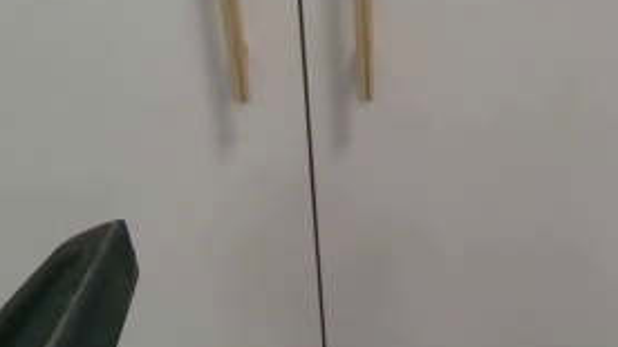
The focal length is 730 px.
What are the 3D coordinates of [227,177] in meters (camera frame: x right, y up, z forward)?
(-0.055, -0.004, 0.511)

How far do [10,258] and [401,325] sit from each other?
29.8 centimetres

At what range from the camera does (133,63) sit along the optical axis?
0.48 meters

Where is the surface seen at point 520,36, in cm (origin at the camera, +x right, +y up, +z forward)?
(13.0, 8.3, 45.8)

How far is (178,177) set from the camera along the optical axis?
0.51 meters

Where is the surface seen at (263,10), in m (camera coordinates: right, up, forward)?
(-0.027, 0.096, 0.458)

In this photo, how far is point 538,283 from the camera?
54.1 cm

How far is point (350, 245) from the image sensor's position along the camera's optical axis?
53.2cm

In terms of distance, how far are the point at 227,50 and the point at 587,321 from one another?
13.37 inches

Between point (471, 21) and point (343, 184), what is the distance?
0.446 feet

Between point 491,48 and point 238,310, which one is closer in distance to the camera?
point 491,48

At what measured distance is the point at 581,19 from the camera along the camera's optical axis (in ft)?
1.48

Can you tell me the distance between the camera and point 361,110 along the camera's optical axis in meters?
0.48

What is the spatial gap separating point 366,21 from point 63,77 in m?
0.20

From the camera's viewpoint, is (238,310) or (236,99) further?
(238,310)

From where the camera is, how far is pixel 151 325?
0.57m

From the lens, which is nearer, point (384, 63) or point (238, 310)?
point (384, 63)

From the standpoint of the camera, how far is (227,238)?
1.747 feet

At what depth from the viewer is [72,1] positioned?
461mm

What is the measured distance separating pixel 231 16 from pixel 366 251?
19.5 cm

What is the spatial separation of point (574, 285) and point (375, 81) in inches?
8.74
